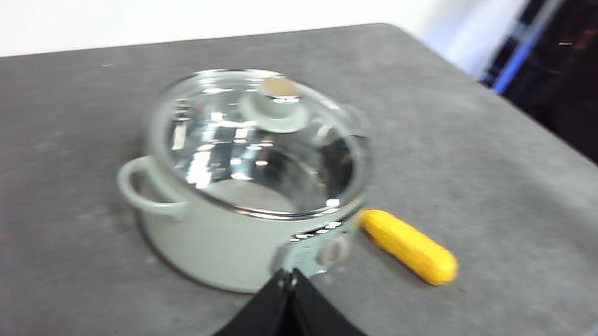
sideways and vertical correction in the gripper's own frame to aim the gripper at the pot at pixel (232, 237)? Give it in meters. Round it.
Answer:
left by 0.05 meters; down by 0.11 meters
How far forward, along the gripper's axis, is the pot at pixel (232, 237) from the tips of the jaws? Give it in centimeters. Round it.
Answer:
25 centimeters
